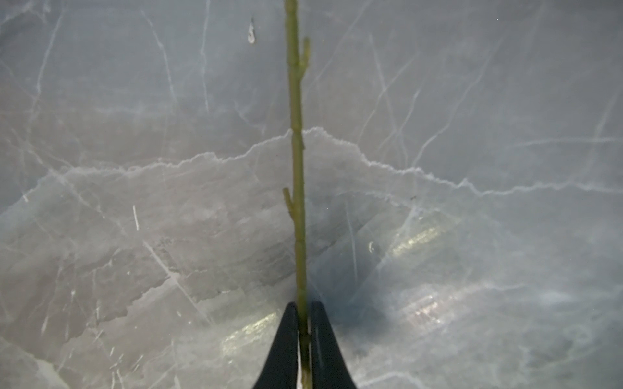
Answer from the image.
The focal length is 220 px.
Input: I'd like the distance from the camera to point (153, 162). (in meters) Answer in JSON.
Output: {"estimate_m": 0.106}
Input: If I'm looking through this camera, how far away is the bare green stem at (296, 151) (meters)? Answer in JSON.
Output: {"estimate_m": 0.096}
Input: How far away does point (378, 281) sit from the point where this was shot (meters)? Answer in JSON.
Output: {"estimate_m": 0.093}
